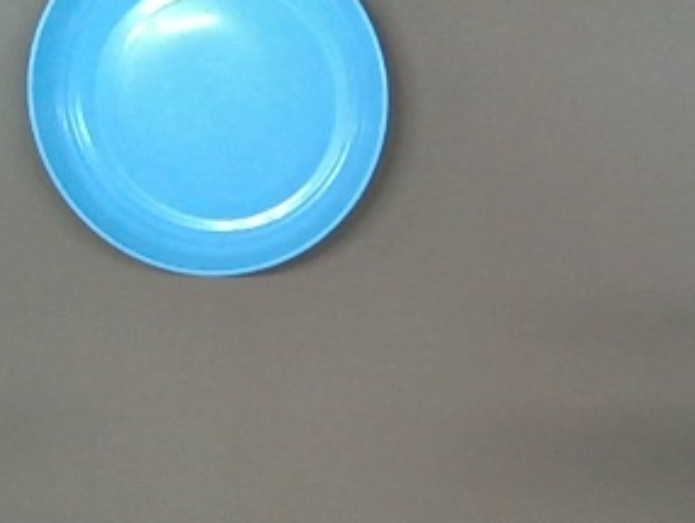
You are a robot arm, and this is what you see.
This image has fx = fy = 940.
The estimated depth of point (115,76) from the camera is 543 mm.
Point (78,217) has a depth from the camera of 565 mm.
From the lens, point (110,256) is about 569 mm away.
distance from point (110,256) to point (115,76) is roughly 106 mm
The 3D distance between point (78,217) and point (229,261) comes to 95 mm.
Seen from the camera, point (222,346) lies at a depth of 576 mm.
